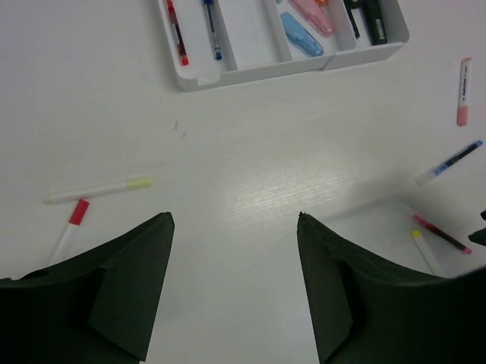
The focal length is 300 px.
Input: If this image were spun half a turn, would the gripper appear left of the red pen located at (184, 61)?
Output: yes
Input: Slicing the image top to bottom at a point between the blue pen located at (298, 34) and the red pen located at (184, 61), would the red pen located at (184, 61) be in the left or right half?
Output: left
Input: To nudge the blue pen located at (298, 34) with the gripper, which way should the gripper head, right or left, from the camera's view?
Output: right
